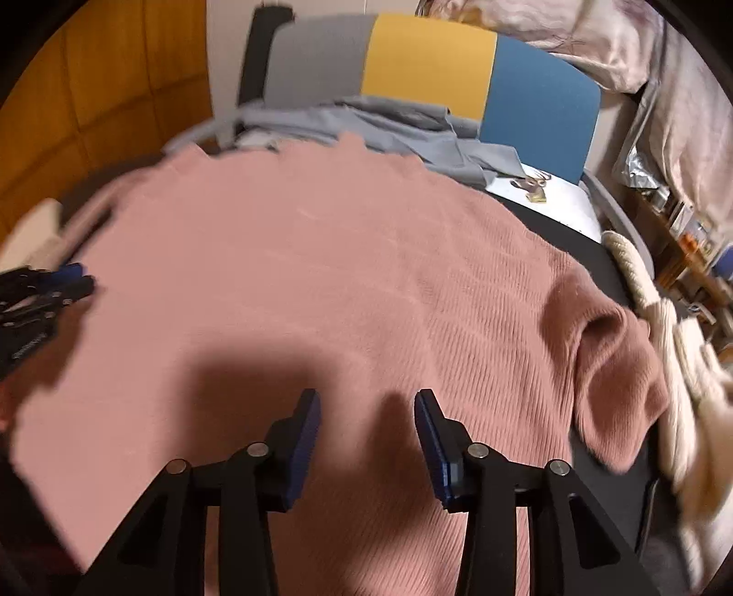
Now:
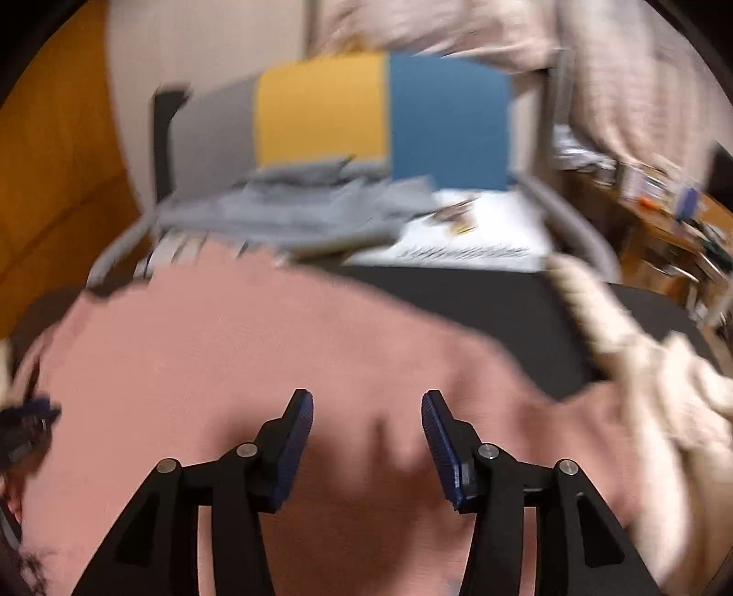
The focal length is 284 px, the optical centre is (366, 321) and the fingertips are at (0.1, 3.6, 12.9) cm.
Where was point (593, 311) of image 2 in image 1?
[640, 279]
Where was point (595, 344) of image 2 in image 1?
[639, 299]
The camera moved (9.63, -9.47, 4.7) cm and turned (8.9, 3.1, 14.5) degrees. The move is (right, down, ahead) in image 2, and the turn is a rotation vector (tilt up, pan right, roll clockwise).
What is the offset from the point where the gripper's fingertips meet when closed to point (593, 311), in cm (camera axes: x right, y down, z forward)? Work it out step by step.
Match in image 1: (640, 279)
Lens distortion: too large to triangulate
Depth ≈ 21.8 cm
Right of the camera ≈ 23.0 cm
Down from the camera ≈ -1.0 cm
Offset = (right, down, depth) - fingertips = (23.0, -1.0, 21.8) - (0.1, 3.6, 12.9) = (22.9, -4.6, 8.9) cm
Would the fingertips close on that exact spot? no
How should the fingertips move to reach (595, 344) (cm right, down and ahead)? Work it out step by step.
Match in image 1: (639, 299)
Lens distortion: too large to triangulate
Depth ≈ 20.1 cm
Right of the camera ≈ 21.6 cm
Down from the camera ≈ 2.2 cm
Offset = (right, down, depth) - fingertips = (21.6, 2.2, 20.1) - (0.1, 3.6, 12.9) = (21.5, -1.4, 7.2) cm
Would the fingertips close on that exact spot? no
